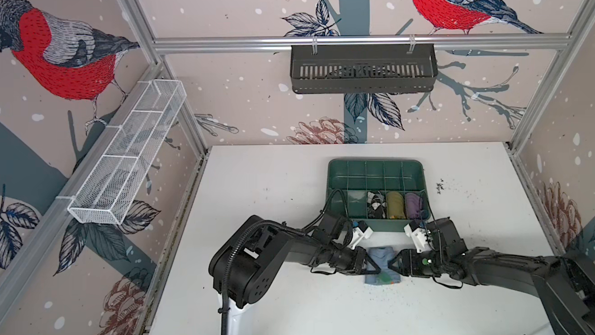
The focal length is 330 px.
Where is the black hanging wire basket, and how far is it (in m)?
(332, 68), 1.075 m
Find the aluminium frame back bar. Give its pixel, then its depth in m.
(543, 43), 0.936 m
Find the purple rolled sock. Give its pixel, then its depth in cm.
(413, 202), 98.7 cm
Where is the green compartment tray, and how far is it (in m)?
(406, 176), 1.129 m
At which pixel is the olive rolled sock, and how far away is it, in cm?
(395, 205), 98.6 cm
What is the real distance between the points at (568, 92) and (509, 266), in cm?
72.9
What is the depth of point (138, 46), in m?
0.911
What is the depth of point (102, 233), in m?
0.774
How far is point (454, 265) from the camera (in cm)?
70.4
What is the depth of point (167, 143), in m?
1.059
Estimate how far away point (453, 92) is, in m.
1.107
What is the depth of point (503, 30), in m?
0.941
